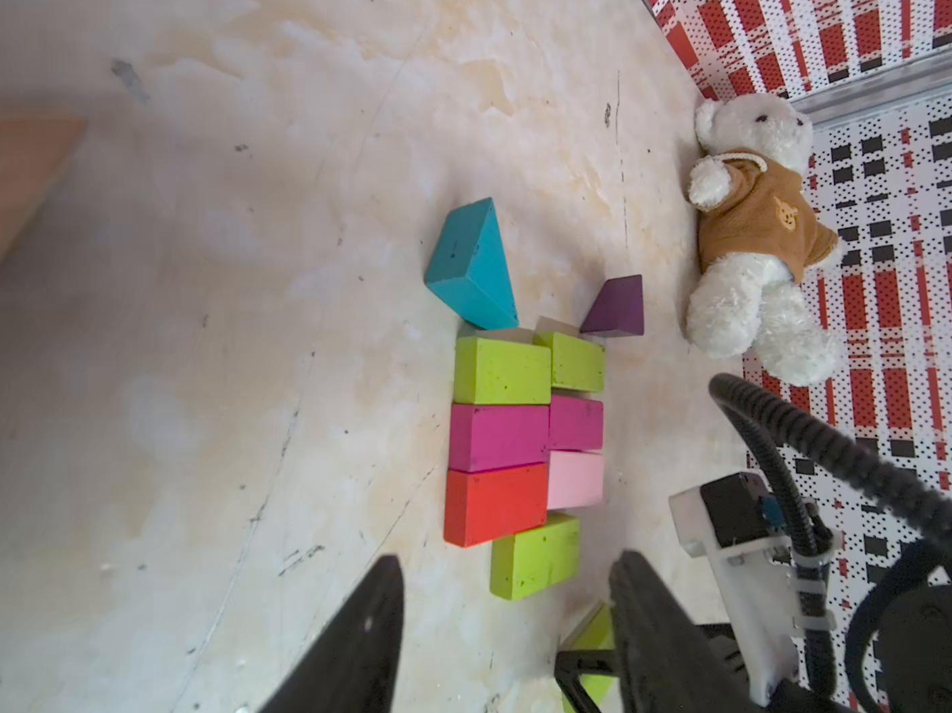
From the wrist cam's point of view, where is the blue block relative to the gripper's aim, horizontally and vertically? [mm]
17 mm to the left, then 15 mm up
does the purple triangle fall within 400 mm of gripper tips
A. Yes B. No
A. Yes
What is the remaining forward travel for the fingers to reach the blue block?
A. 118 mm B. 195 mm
A. 118 mm
